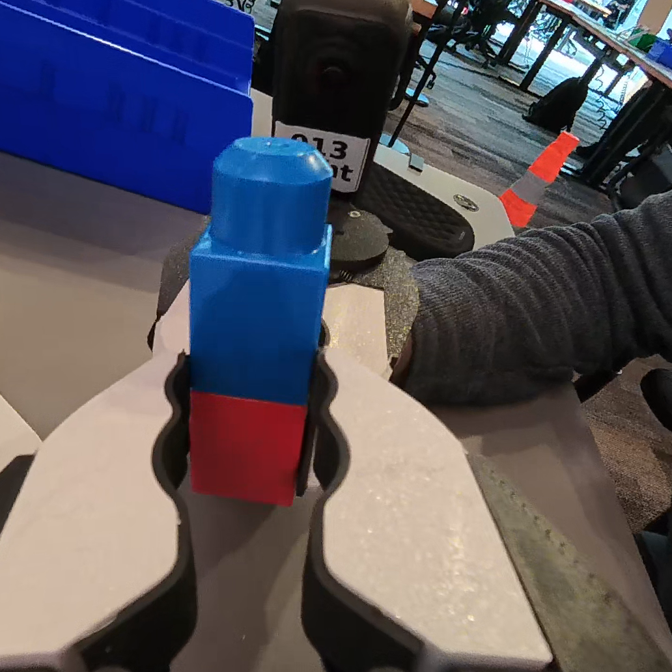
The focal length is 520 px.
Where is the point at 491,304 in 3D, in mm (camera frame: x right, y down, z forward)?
(99, -17, 378)

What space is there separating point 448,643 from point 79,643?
0.145 feet

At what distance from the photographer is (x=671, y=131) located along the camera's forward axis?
107.15 inches

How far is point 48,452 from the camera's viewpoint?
0.08m

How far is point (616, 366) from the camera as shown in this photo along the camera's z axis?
0.48 meters

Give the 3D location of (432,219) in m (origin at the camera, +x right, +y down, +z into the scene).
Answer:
(0.090, -0.113, 0.581)

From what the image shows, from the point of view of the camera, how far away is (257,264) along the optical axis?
109 mm

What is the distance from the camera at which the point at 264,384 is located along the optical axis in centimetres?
12.3

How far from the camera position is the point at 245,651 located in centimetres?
20.5

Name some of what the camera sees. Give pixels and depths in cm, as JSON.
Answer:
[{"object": "blue bin", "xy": [60, 66], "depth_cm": 34.5}, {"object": "table", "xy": [6, 214], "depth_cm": 33.5}]

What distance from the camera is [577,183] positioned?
4.32 metres

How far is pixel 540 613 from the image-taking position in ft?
0.22
